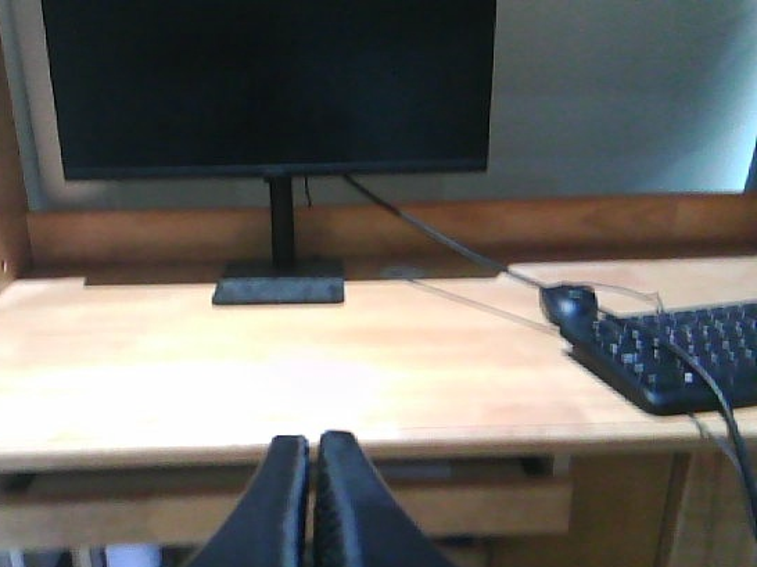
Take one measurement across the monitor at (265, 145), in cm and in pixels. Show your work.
Actual size ≈ 53.0 cm
Opposite edges: (60, 145), (488, 145)
Size in the image = 488 - 60 = 428 px
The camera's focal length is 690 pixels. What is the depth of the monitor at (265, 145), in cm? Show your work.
Depth = focal length * actual size / size in the image = 690 * 53.0 / 428 = 85.4 cm
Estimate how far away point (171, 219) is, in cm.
103.1
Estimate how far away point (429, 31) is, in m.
0.803
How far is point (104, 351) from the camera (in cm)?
74.6
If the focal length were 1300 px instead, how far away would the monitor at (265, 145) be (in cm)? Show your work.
Depth = focal length * actual size / size in the image = 1300 * 53.0 / 428 = 161.0 cm
